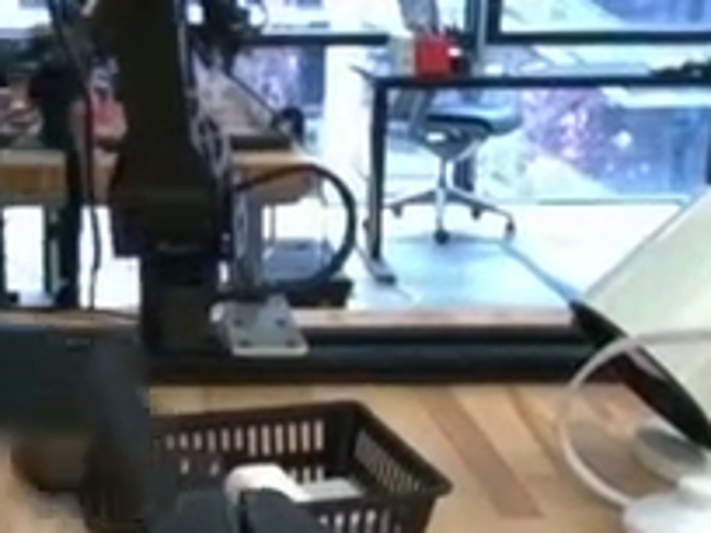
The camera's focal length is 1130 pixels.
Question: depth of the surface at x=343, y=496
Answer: 48.0 cm

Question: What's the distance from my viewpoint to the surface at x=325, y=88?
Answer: 433.0 cm

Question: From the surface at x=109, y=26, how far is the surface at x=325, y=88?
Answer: 375.6 cm

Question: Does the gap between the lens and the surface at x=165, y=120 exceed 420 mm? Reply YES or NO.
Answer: YES

